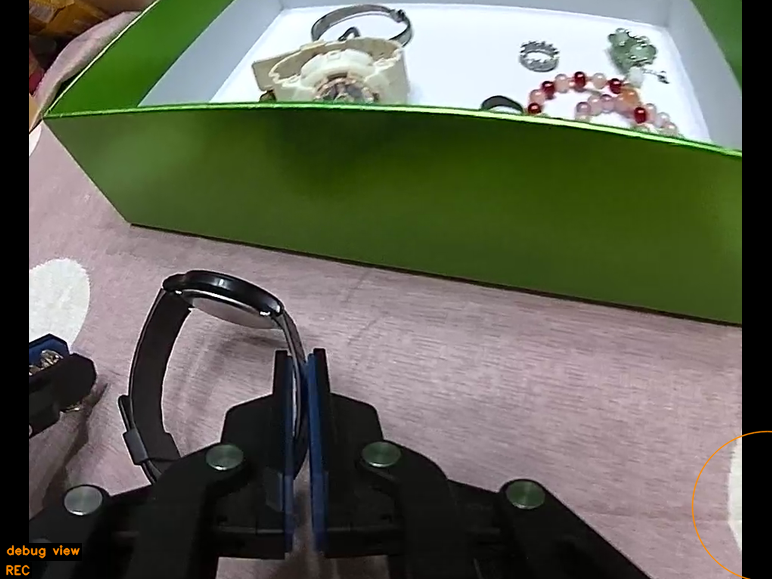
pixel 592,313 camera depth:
14.9cm
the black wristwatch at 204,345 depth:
16.3cm
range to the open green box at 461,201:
12.3cm
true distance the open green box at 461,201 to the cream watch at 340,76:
8.6cm
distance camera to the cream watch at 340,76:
17.1cm
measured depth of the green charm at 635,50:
20.2cm
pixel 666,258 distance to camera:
11.8cm
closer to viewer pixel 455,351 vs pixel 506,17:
Pixel 455,351
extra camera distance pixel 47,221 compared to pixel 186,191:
5.8cm
